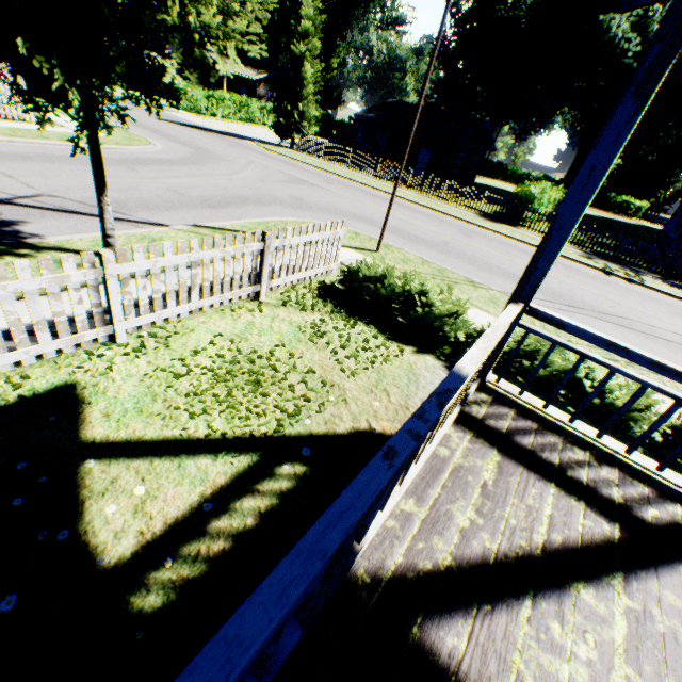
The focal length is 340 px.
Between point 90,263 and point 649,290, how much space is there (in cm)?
1893

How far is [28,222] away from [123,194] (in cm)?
316

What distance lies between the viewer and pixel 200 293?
5980 millimetres

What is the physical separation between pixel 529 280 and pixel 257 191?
12.5 meters

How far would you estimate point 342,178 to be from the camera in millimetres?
21000

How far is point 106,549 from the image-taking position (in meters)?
2.69

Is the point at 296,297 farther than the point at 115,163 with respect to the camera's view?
No

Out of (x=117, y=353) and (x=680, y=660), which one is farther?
(x=117, y=353)

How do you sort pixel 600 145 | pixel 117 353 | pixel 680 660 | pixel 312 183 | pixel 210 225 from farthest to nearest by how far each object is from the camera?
pixel 312 183 > pixel 210 225 > pixel 117 353 > pixel 600 145 > pixel 680 660

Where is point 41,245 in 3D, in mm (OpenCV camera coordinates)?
(-5381, -1711, 6117)

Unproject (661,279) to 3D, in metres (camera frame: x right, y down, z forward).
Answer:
(15.16, -2.90, 16.14)

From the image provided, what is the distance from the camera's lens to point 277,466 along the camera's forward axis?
3.62 m

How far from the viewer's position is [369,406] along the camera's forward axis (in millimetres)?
4695

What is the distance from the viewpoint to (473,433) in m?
3.25

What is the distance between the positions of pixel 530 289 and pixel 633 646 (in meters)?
2.61

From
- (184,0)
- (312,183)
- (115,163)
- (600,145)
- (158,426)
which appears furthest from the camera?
(312,183)

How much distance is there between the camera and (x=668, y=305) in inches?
507

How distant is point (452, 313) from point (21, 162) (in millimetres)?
12909

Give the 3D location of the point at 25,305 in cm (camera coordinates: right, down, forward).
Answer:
(-436, -49, 471)

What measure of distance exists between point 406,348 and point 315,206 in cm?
936

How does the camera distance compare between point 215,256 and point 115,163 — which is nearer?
point 215,256

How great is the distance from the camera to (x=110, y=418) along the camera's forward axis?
3.66 metres

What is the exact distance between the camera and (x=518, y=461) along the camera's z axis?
3070 millimetres
